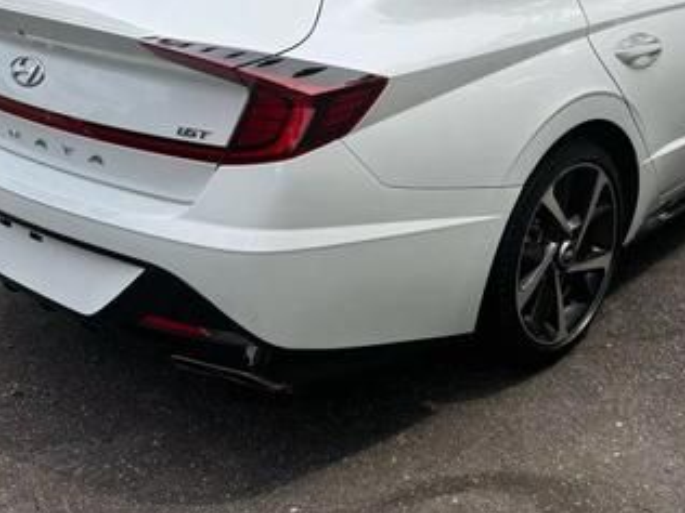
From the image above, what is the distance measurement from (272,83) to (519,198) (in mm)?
888

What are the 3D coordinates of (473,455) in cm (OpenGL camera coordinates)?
(36, -55, -298)

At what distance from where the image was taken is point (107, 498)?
112 inches

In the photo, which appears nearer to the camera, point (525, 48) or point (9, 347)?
point (525, 48)

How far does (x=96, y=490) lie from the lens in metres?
2.89

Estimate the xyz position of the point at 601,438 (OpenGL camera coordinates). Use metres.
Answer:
(0.73, -0.51, -3.04)

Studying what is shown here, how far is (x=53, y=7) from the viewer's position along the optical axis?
289cm

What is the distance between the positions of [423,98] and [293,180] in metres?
0.43

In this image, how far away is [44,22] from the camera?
2.85 meters

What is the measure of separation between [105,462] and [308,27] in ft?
4.25

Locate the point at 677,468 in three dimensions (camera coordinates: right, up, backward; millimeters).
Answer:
(905, -574, -2888)

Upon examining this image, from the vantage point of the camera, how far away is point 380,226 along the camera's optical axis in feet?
8.75

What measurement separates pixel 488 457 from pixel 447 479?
0.50 ft

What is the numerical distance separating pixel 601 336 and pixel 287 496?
1320 mm

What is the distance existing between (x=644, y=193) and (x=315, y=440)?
1434 mm

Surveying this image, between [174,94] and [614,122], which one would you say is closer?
[174,94]

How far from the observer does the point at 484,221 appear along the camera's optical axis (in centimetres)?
290

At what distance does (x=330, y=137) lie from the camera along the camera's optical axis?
252 cm

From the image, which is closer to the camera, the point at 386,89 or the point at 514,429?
the point at 386,89

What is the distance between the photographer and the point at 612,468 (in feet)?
9.52

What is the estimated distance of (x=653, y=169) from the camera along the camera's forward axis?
3612 millimetres
